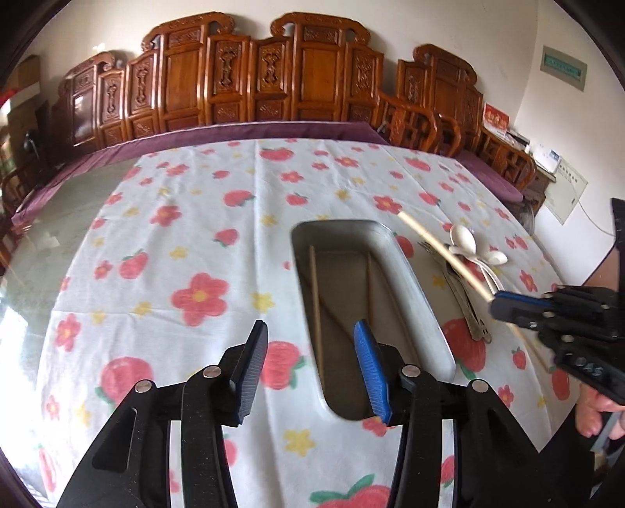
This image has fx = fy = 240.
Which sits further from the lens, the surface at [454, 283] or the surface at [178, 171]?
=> surface at [178, 171]
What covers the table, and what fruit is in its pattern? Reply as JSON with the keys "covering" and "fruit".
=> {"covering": "tablecloth", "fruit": "strawberry"}
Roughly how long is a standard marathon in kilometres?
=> About 42 kilometres
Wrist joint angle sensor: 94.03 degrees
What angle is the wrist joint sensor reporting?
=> The wrist joint sensor reports 94.03 degrees.
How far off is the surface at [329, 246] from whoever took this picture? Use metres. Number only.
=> 0.302
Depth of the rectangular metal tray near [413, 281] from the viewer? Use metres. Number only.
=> 0.230
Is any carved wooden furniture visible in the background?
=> Yes, there is
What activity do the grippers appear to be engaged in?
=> Sorting utensils
